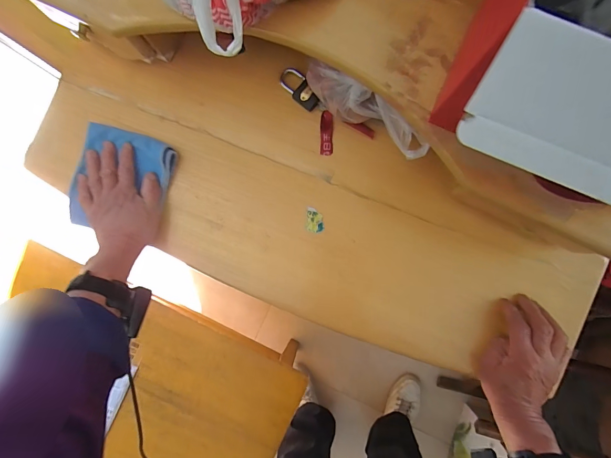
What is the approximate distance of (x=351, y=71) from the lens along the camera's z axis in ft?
1.295

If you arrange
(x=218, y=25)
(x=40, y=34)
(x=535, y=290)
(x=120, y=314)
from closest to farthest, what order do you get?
(x=218, y=25) → (x=120, y=314) → (x=535, y=290) → (x=40, y=34)

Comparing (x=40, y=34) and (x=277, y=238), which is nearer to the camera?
(x=277, y=238)

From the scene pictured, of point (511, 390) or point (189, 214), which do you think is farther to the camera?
point (189, 214)

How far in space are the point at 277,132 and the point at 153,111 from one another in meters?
0.206

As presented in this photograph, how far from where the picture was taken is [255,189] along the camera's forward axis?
510 millimetres

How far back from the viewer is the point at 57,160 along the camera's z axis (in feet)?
1.685

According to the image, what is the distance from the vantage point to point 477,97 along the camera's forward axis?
0.216 m

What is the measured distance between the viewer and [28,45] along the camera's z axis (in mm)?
783

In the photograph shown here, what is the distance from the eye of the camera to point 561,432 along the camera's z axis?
85.3 cm

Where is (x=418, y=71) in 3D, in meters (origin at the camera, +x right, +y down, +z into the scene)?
(0.129, -0.179, 0.380)

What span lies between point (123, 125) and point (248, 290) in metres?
0.327

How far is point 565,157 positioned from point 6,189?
2037mm

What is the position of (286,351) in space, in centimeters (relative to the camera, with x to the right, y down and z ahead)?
(-6.2, 38.4, 104.7)

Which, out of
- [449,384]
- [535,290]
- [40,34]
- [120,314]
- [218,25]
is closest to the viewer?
[218,25]

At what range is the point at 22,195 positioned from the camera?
1579mm

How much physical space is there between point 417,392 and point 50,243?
1.716 meters

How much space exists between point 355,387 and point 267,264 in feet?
2.883

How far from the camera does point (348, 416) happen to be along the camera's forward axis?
3.854 feet

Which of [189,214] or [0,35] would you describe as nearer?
[189,214]

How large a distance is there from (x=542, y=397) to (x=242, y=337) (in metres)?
0.752

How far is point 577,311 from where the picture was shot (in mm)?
476

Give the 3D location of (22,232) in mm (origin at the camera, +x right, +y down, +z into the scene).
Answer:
(-1307, 18, 1546)
